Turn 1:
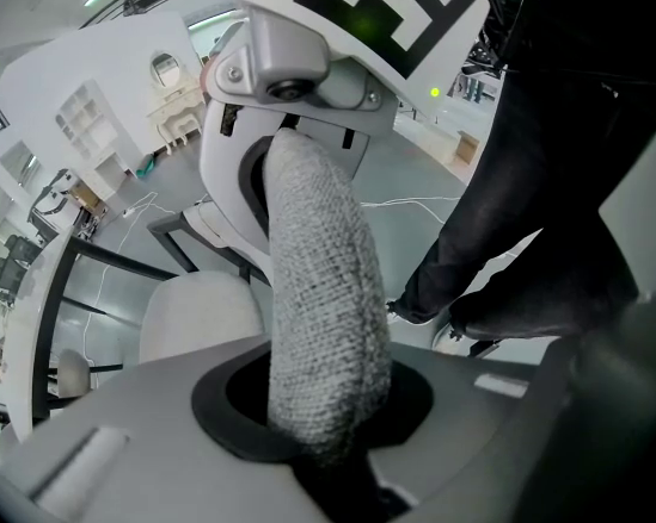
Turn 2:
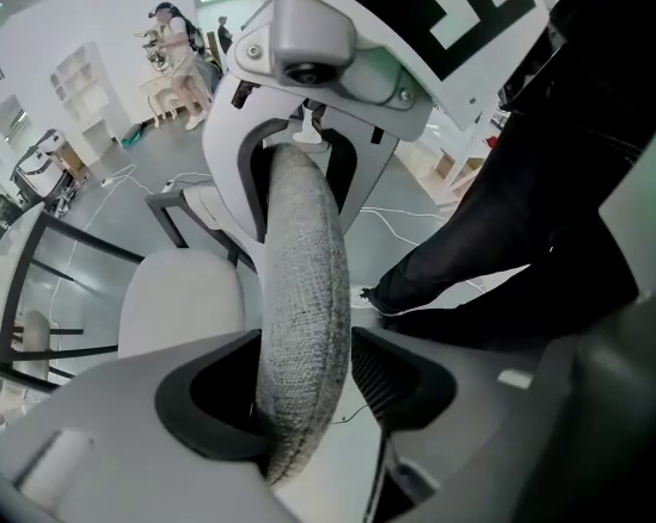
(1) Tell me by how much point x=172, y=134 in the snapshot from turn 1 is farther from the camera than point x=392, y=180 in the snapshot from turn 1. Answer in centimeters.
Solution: around 66.7 centimeters
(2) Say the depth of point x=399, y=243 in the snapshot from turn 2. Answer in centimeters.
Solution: around 105.1 centimeters
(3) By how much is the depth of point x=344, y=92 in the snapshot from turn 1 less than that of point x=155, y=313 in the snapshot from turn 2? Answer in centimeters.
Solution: 28.8 centimeters
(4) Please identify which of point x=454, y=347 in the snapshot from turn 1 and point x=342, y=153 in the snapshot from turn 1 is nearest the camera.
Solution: point x=342, y=153 in the snapshot from turn 1
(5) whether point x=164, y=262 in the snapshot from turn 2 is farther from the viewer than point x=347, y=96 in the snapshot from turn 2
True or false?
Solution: true
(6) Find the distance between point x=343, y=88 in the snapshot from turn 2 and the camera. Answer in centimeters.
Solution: around 6.6 centimeters
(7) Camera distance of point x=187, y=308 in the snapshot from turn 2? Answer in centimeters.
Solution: around 39.0 centimeters
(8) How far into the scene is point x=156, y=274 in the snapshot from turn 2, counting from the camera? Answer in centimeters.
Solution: around 39.6 centimeters
